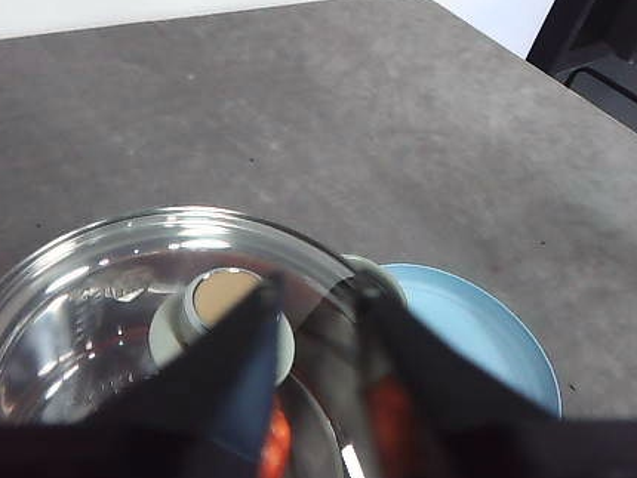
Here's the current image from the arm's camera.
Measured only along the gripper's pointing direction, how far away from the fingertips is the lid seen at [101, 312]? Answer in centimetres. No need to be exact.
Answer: 23 centimetres
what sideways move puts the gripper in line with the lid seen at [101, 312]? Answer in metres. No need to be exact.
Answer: left by 0.13 metres
